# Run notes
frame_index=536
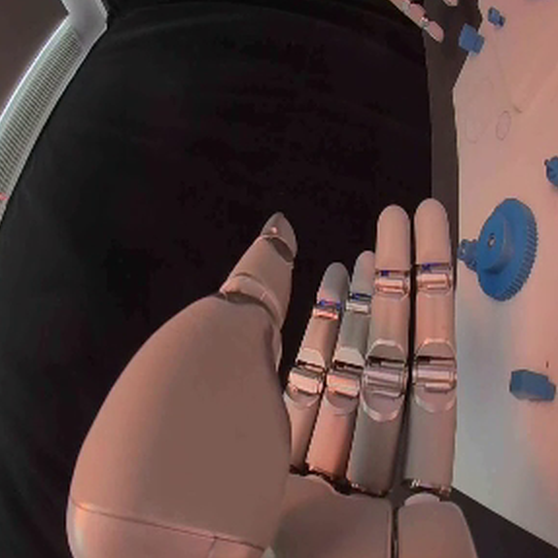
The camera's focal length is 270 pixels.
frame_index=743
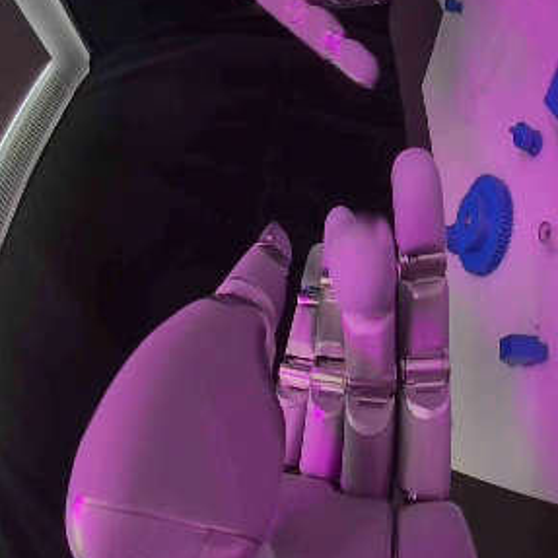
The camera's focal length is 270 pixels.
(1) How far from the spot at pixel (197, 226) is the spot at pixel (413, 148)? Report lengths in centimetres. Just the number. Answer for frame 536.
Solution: 59.5
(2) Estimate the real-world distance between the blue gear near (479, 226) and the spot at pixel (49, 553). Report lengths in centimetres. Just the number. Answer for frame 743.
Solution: 106.9
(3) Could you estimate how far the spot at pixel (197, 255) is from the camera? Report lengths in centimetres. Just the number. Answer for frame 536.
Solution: 62.7
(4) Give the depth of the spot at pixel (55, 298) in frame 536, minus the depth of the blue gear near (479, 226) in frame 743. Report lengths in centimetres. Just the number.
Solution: 47.0
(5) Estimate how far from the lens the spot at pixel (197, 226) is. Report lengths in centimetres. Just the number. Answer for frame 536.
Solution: 64.4
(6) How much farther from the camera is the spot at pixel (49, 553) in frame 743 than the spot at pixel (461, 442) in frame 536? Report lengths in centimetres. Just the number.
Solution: 23.9
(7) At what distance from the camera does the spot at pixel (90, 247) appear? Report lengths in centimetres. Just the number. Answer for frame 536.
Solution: 65.7
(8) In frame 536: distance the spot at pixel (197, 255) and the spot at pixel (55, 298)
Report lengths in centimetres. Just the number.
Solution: 48.6
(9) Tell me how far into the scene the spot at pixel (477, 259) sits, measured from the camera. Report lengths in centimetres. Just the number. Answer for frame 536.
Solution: 18.2
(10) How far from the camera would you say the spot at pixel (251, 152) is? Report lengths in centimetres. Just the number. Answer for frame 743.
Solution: 71.8
